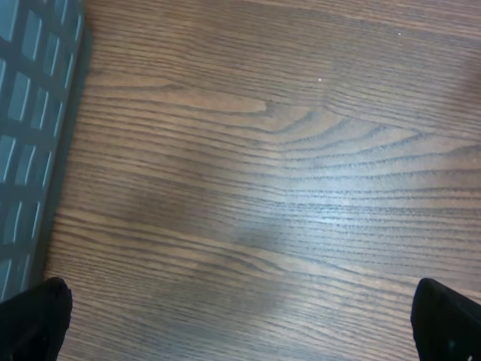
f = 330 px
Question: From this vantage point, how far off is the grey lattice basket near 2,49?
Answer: roughly 16.3 cm

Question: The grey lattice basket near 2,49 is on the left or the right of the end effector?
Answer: left

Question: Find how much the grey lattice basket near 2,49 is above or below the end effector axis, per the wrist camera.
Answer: 6.0 cm up

